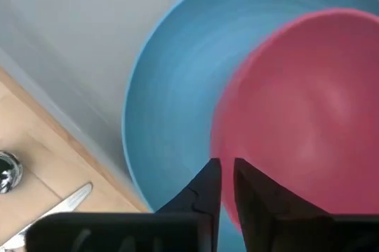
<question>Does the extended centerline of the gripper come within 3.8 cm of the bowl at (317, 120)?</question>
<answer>No.</answer>
